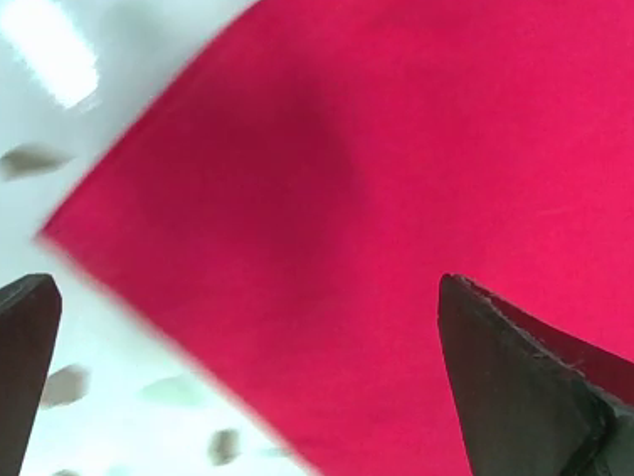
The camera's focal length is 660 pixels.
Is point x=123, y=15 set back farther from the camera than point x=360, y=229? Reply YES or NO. NO
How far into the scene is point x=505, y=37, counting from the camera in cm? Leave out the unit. 18.0
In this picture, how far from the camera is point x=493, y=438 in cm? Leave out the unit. 11.8
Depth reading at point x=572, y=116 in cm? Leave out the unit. 19.0
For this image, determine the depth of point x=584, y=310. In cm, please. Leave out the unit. 21.0
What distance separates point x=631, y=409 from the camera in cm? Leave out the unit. 7.9
